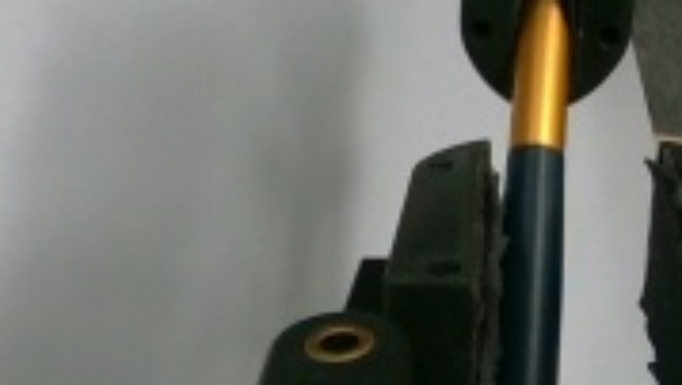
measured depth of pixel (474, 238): 8.1 centimeters
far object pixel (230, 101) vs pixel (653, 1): Pixel (653, 1)
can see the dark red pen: No
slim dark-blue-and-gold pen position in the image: (535, 203)
